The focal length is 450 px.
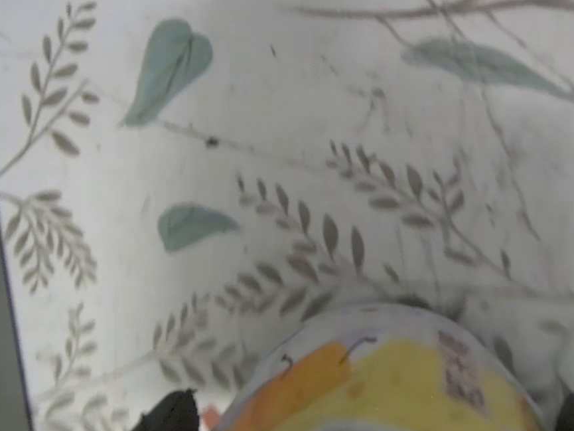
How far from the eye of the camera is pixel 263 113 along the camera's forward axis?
11.6cm

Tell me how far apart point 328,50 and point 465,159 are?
0.139ft

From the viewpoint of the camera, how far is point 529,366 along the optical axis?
98 mm

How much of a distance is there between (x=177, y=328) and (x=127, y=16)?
0.080 meters

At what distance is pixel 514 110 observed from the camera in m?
0.094

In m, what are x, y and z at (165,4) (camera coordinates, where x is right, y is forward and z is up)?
(-0.031, 0.123, 0.053)

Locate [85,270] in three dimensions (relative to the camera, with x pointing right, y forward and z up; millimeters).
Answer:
(-53, 139, -13)

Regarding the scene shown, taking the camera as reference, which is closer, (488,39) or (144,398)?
(488,39)

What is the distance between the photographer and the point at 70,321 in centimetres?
14.2

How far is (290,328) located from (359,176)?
40mm

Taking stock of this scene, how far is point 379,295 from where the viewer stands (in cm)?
10.9

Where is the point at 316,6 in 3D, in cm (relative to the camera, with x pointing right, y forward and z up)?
(0.8, 10.9, 4.9)

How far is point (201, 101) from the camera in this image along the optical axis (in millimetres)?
122

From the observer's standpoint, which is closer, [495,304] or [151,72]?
[495,304]

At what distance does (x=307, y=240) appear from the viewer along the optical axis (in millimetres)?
115

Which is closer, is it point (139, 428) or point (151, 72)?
point (139, 428)

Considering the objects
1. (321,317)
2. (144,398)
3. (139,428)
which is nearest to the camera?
(139,428)

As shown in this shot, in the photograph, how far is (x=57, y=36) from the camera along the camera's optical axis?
13.6 cm

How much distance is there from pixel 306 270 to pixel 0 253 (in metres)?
0.091

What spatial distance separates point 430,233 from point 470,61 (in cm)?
4.0

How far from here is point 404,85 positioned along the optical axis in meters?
0.103

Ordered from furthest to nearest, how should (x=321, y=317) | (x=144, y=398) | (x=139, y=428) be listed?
(x=144, y=398), (x=321, y=317), (x=139, y=428)

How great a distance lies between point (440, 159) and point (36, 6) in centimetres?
12.0
